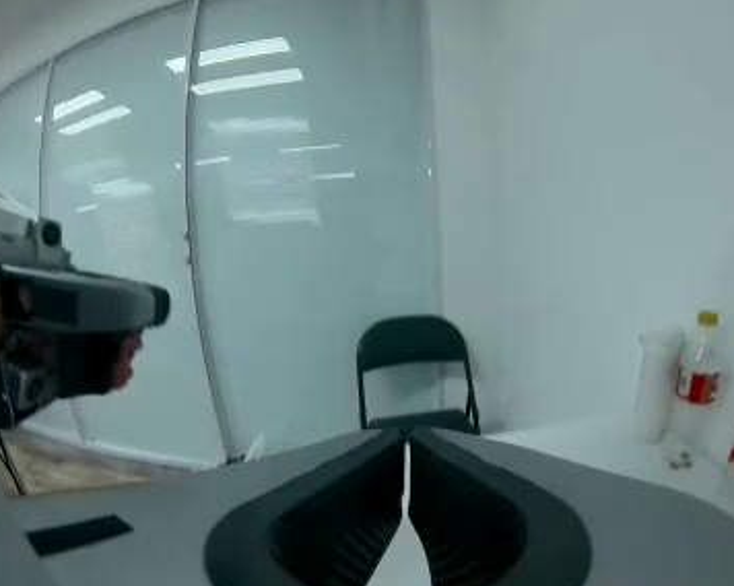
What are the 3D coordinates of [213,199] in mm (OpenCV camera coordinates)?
(-694, -409, 1316)

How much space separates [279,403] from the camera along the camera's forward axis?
1460mm

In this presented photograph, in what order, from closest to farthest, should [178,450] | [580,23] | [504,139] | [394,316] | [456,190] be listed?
[580,23] → [504,139] → [456,190] → [394,316] → [178,450]

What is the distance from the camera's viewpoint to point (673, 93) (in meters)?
0.294

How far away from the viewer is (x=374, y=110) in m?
1.194

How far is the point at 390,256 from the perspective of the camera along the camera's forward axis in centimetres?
130.2

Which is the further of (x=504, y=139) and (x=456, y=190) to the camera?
(x=456, y=190)

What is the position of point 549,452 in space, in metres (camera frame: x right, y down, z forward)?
(0.299, 0.276, 0.440)

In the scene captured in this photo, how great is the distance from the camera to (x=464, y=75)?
1.106m

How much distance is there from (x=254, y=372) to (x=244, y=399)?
0.536ft

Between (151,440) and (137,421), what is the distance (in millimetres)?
130

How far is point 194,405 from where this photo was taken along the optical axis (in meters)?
1.487

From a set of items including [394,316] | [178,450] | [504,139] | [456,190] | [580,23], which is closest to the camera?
[580,23]

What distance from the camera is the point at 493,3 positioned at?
93.1 cm

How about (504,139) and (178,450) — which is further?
(178,450)

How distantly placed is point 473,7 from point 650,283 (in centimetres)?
143.0

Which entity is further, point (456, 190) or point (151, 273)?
point (151, 273)

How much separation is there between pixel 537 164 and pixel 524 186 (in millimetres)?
110

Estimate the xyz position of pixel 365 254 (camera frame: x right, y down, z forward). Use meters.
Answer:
(-0.006, -0.160, 1.308)

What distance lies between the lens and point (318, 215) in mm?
1294

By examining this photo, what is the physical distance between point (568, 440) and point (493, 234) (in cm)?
93.1

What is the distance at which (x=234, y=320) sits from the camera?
1.407 m

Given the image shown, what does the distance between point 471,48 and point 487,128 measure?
1.268 ft
